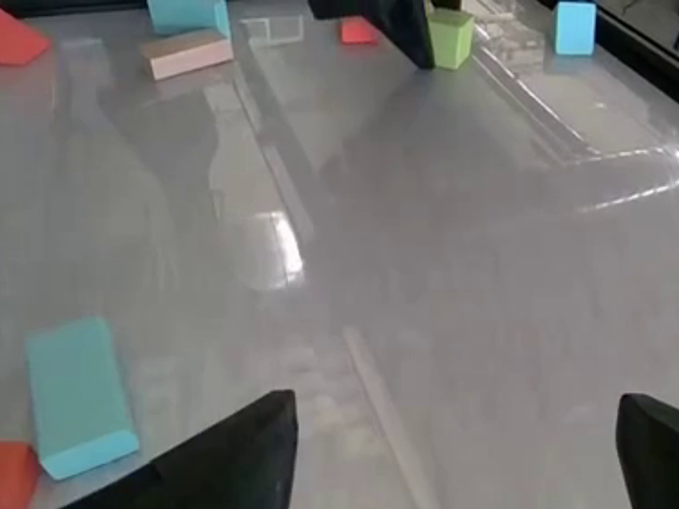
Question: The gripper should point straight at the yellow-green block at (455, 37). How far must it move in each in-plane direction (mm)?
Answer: Right by 30 millimeters and up by 100 millimeters

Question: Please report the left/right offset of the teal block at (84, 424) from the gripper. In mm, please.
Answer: Left by 121 millimeters

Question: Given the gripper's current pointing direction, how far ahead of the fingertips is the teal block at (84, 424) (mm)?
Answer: Roughly 84 millimeters

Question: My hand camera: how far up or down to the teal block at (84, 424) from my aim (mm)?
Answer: Down by 50 millimeters

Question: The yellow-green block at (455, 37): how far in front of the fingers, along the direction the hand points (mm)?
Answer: Roughly 374 millimeters

